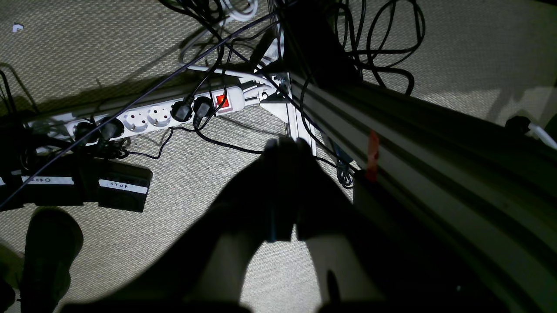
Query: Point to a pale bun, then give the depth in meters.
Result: not found
